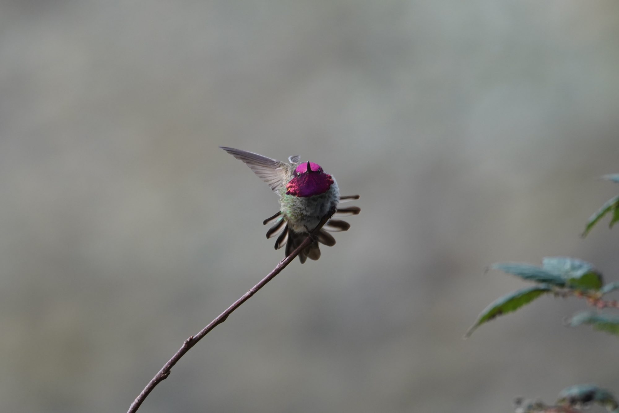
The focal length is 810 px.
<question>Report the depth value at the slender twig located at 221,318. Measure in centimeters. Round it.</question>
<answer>Roughly 43 cm.</answer>
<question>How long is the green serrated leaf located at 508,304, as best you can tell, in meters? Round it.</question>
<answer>Roughly 0.05 m.</answer>
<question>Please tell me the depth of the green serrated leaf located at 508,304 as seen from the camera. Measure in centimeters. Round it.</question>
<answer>Roughly 42 cm.</answer>
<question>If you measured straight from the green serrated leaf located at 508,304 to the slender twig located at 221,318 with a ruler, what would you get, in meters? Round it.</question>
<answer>Roughly 0.15 m.</answer>
